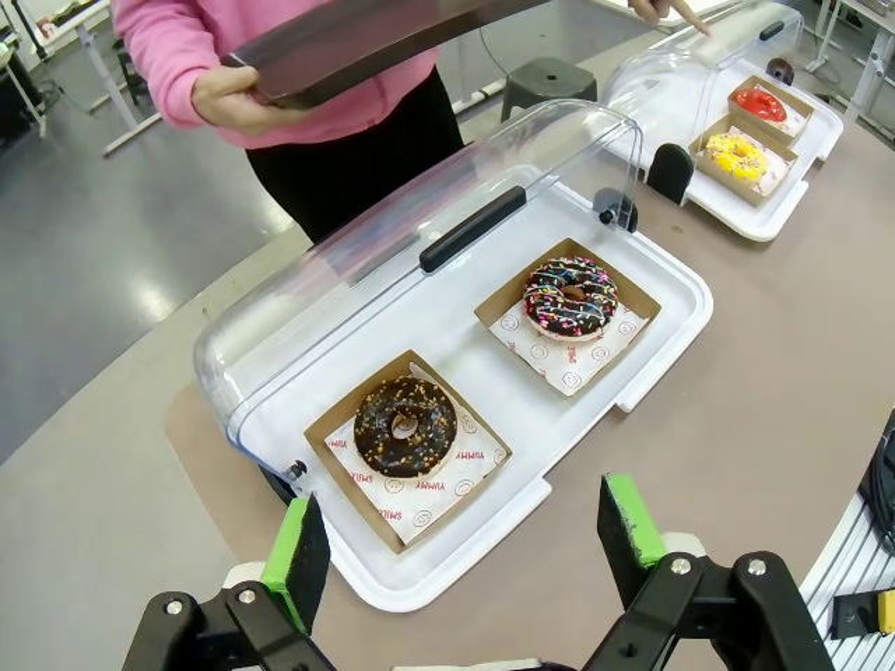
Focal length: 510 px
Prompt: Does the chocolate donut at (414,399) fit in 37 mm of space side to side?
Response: No

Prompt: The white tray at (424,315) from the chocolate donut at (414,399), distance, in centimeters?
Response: I'd say 11.7 cm.

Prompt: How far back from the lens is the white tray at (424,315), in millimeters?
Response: Approximately 528 mm.

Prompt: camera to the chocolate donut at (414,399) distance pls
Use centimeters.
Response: That's 44.1 cm.

